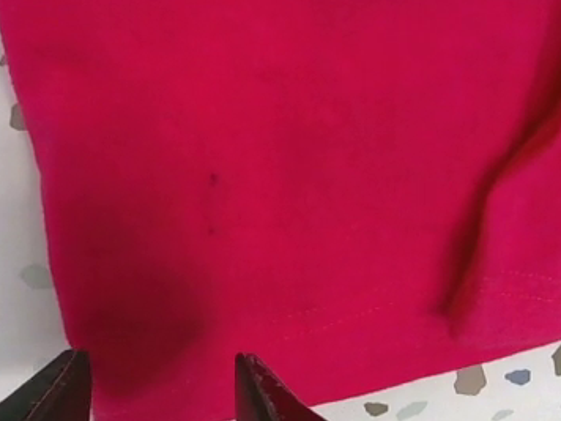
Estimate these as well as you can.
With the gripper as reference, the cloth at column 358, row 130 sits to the right.
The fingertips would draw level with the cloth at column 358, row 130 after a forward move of 4.5 cm.
